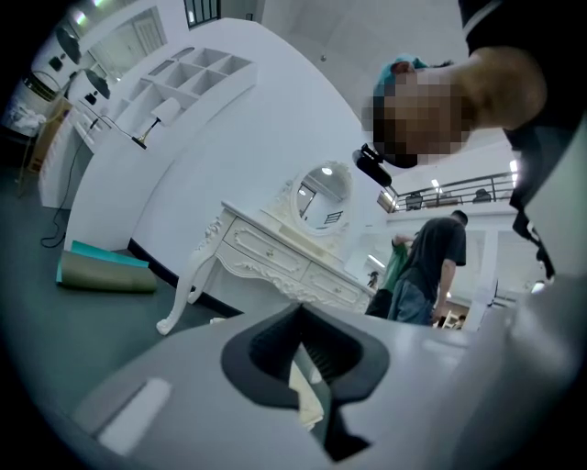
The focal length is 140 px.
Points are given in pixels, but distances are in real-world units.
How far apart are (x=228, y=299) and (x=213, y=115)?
1.474 metres

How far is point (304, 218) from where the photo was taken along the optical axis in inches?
41.88

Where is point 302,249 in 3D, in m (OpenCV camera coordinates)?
(0.029, 0.069, 0.619)

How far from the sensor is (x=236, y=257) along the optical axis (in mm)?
536

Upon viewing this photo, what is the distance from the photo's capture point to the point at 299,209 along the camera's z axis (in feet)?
3.444

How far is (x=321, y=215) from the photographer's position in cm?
111.5

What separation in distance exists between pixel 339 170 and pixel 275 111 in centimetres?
77.6

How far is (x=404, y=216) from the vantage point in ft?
9.100

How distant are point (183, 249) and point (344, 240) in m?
1.255

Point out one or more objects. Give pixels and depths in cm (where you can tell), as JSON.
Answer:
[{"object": "wall", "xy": [110, 200]}, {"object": "dressing table", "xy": [274, 257], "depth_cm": 59.1}, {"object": "person", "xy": [426, 266]}]

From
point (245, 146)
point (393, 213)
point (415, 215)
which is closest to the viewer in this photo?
point (245, 146)

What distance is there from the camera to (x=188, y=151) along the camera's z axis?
0.799 meters

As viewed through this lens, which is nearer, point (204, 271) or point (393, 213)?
point (204, 271)

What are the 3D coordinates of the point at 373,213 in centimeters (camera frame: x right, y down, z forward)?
(192.6, -51.2, 313.9)

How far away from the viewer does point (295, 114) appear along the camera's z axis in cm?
101.9

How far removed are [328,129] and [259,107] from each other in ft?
2.177

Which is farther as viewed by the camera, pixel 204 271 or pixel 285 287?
pixel 204 271

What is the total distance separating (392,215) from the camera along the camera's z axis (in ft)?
10.206
